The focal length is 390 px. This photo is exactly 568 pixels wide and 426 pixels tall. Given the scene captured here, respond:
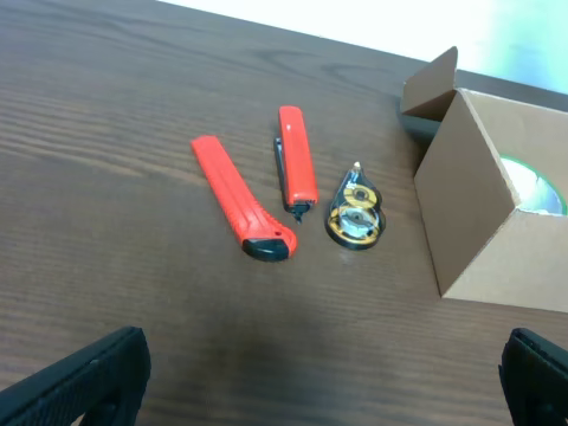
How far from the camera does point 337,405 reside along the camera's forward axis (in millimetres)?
214

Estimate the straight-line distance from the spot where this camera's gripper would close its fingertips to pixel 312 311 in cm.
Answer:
16.1

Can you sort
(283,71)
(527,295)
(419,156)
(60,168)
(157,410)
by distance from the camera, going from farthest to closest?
(283,71)
(419,156)
(60,168)
(527,295)
(157,410)

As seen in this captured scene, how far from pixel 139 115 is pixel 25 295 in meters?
0.191

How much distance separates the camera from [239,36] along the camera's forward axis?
0.517 meters

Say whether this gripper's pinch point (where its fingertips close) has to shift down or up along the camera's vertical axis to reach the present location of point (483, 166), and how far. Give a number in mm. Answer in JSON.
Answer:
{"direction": "up", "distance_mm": 65}

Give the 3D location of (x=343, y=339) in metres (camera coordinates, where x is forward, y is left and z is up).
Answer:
(0.242, -0.039, -0.080)

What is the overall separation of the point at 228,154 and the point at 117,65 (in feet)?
0.578

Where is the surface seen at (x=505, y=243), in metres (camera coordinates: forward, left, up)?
(0.225, -0.138, -0.019)

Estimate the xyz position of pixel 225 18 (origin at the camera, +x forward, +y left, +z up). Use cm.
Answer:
(54.7, 8.1, 27.3)

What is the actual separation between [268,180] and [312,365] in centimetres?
16.2

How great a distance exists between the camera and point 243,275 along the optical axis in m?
0.265

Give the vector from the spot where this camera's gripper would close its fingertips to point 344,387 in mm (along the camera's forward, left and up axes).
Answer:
(127, -27, -68)

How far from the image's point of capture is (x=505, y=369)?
8.9 centimetres

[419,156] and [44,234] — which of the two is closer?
[44,234]

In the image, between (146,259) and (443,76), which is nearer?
(146,259)

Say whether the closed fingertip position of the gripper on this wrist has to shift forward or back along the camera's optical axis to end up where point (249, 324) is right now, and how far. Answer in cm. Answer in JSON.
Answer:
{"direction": "forward", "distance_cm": 14.7}

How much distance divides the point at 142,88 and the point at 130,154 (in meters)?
0.103

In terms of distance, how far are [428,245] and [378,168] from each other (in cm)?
9.7

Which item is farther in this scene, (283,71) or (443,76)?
(283,71)

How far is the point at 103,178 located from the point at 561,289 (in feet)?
1.147

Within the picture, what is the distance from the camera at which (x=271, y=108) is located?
0.411 meters

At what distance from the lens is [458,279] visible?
10.13 inches

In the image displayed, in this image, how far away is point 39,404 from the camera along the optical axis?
6.5 cm

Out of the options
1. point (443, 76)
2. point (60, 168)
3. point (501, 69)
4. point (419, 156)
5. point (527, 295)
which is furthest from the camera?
point (501, 69)

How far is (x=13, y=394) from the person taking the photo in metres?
0.066

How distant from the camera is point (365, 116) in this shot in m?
0.432
